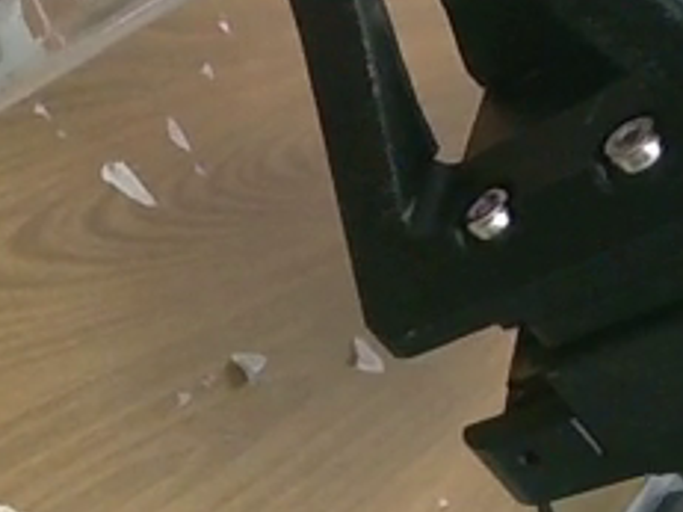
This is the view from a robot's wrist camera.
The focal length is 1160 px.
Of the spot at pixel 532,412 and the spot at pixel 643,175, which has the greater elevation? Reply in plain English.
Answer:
Of the spot at pixel 532,412 and the spot at pixel 643,175, the spot at pixel 643,175 is higher.
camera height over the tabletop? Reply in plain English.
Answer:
The camera is 24.6 centimeters above the tabletop.
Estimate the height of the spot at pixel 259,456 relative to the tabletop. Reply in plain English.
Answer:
The spot at pixel 259,456 is 0.0 centimeters above the tabletop.
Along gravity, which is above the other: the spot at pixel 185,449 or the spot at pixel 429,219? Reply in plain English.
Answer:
The one that's higher is the spot at pixel 429,219.
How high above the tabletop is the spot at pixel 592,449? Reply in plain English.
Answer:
The spot at pixel 592,449 is 17.3 centimeters above the tabletop.
